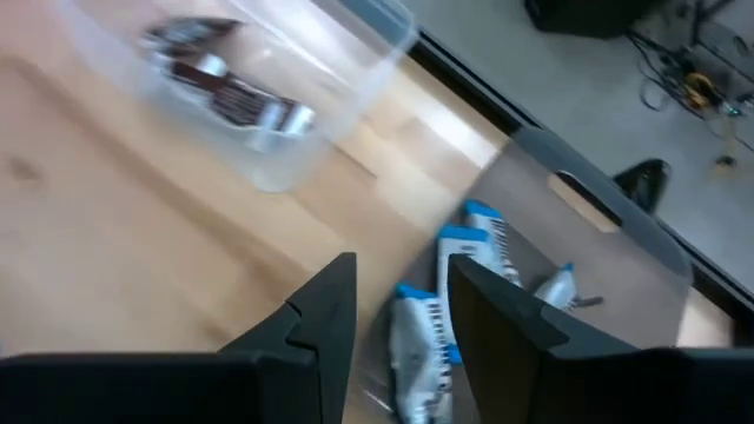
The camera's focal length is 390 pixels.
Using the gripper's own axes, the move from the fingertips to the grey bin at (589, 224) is 13.9cm to the right, 4.8cm down and 15.1cm forward.
